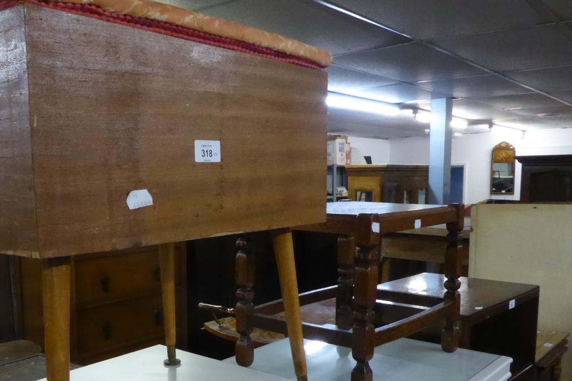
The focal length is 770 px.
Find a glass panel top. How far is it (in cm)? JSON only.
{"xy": [390, 368], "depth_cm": 133.3}
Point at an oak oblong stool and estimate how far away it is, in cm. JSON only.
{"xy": [90, 146], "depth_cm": 72.2}
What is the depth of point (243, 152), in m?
0.870
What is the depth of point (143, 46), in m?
0.759
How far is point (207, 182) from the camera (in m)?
0.831
